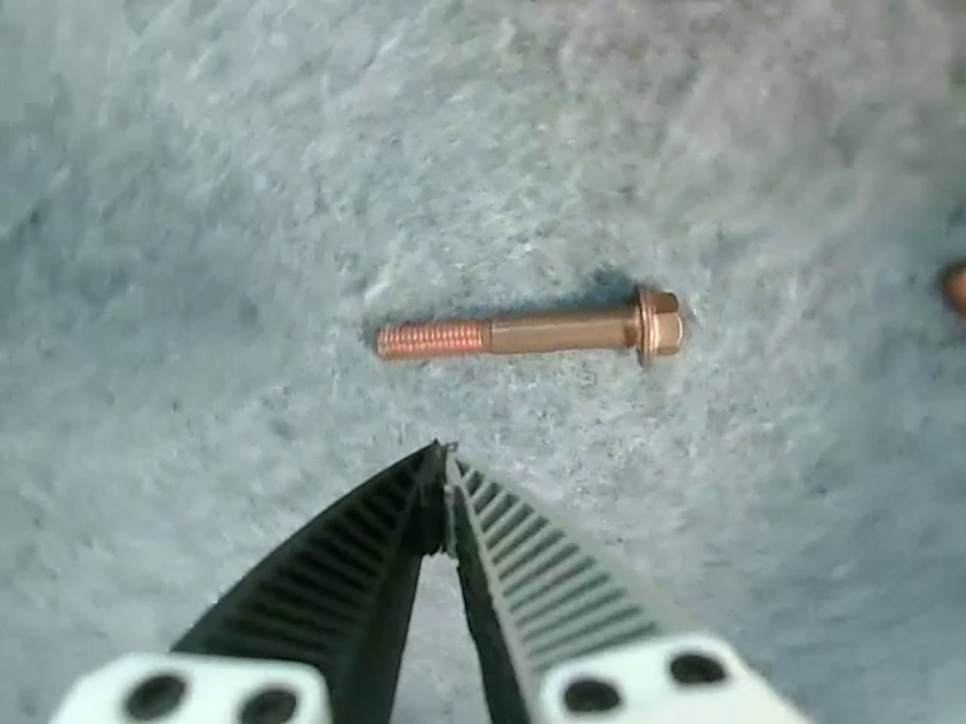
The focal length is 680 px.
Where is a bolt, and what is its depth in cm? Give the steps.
Location: (530, 329)
Edges: (387, 325), (682, 325)
Size in the image = 682 - 387 = 295 px
Actual size ≈ 7.5 cm
Distance = focal length · actual size / size in the image = 680 · 7.5 / 295 = 17.3 cm
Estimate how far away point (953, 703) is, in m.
0.20
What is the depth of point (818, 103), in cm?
15.8
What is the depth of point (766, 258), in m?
0.17
